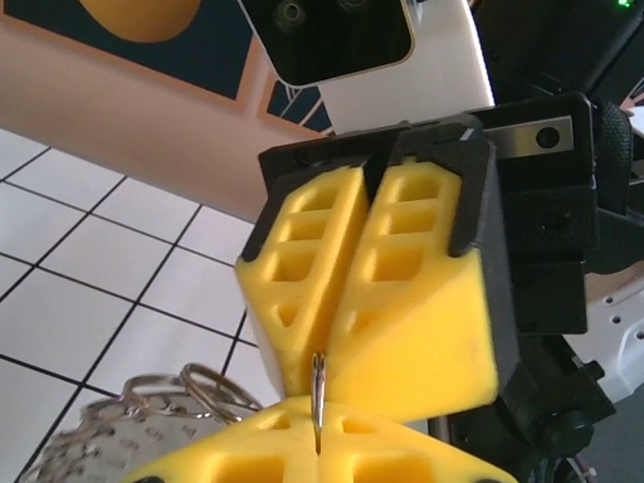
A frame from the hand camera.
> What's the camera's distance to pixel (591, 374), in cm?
The depth is 36 centimetres.
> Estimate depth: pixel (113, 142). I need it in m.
0.68 metres from the camera.
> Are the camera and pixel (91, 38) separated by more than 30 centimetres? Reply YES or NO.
YES.
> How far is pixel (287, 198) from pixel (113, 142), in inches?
approx 25 inches
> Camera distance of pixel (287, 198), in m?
Roughly 0.13 metres from the viewpoint.
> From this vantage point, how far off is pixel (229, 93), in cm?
63 centimetres or so.
